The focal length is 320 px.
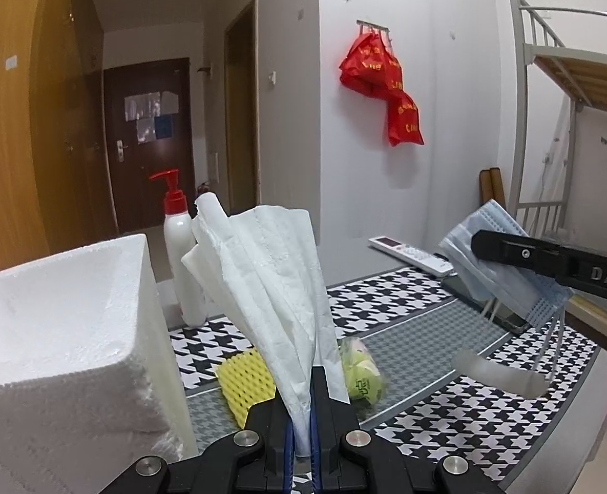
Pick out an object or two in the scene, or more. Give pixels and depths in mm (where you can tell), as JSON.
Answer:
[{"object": "yellow foam net", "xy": [242, 383]}, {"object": "houndstooth cloth", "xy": [426, 430], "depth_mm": 230}, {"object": "white tissue", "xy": [269, 287], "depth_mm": 120}, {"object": "open foam box", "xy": [41, 342], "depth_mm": 204}]

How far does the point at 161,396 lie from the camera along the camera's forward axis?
4.97 inches

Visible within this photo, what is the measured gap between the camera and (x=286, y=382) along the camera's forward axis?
0.089m

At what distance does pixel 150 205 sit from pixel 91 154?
1316 mm

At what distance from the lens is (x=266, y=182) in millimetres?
2063

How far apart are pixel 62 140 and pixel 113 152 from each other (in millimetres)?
1985

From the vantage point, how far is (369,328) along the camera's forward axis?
38.2 cm

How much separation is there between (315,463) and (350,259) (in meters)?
0.531

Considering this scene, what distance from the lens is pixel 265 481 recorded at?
0.060 m

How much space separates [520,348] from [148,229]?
3806mm

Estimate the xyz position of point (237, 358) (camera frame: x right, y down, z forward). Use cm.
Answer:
(-6.3, 10.5, 28.4)

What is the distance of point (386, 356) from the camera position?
0.330 metres

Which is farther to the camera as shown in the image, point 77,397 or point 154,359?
point 154,359

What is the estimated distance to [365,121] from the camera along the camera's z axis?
1.460 metres

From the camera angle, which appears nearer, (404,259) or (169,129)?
(404,259)

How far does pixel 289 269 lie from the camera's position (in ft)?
0.438

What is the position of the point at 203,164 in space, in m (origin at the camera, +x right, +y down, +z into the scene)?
(-1.216, -1.040, 3.659)
